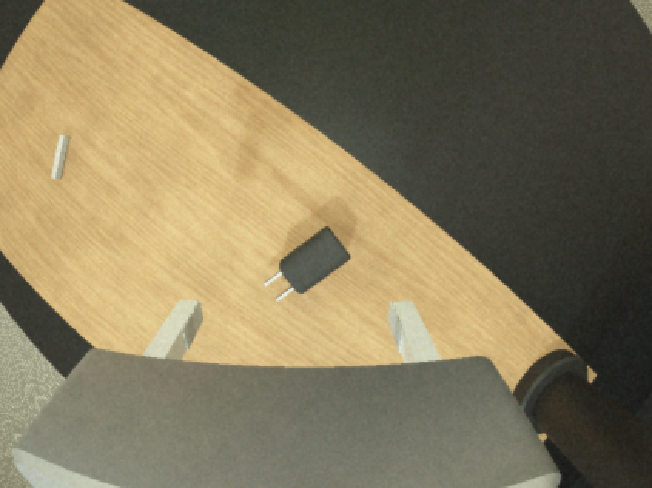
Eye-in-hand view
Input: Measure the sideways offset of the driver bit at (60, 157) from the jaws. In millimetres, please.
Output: left: 185 millimetres
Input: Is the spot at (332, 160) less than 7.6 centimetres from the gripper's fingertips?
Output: no
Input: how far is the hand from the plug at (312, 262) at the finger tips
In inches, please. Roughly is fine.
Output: approximately 2 inches
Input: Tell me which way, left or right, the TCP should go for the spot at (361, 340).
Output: right
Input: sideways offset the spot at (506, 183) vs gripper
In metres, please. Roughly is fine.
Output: right: 0.16 metres
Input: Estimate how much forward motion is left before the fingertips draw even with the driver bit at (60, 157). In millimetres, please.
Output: approximately 78 millimetres
